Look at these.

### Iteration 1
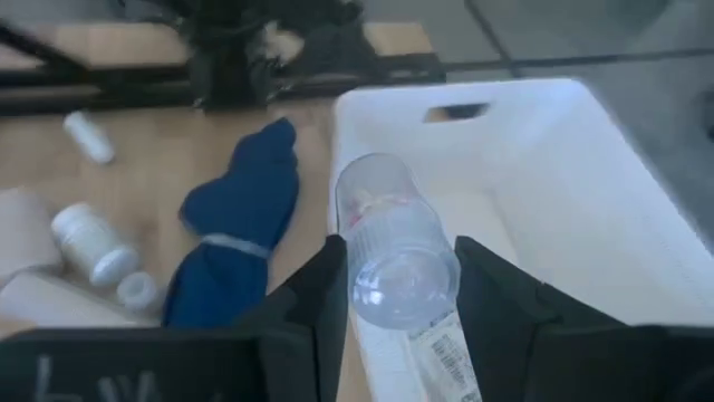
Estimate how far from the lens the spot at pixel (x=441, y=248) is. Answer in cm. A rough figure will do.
Approximately 10 cm.
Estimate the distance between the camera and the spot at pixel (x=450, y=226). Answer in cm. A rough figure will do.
Approximately 52 cm.

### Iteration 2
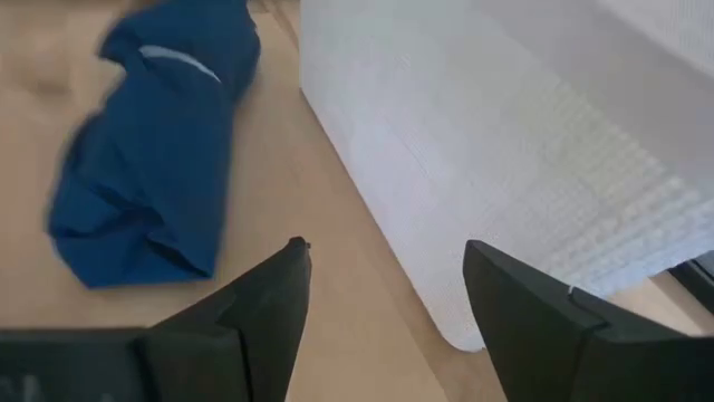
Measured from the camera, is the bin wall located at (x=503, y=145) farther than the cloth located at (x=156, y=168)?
No.
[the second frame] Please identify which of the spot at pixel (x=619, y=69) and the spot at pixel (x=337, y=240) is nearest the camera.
The spot at pixel (x=619, y=69).
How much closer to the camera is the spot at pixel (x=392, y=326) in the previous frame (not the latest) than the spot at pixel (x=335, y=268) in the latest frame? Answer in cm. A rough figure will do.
18 cm.

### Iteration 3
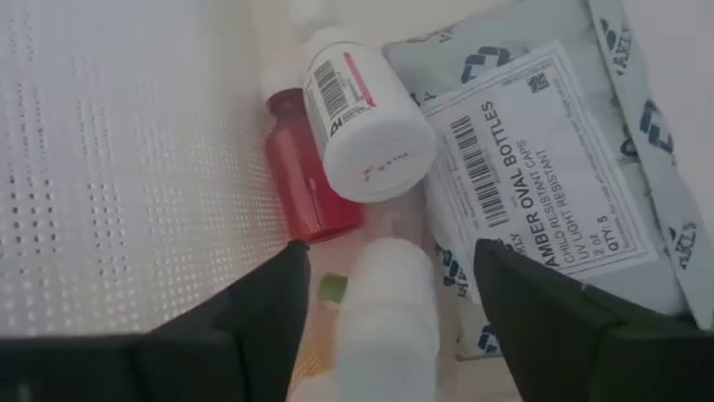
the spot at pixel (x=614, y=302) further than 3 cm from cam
Yes.
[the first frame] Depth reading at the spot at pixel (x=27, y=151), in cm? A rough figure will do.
Approximately 46 cm.
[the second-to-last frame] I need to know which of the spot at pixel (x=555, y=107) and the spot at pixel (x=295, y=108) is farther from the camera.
The spot at pixel (x=295, y=108).
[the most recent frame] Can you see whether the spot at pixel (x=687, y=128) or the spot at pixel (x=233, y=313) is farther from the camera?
The spot at pixel (x=687, y=128).
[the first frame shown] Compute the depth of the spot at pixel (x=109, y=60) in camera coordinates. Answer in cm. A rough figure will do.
Approximately 54 cm.
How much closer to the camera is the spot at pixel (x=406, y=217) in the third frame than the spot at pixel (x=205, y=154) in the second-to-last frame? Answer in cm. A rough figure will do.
3 cm.
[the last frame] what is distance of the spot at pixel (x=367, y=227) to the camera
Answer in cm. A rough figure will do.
Approximately 22 cm.
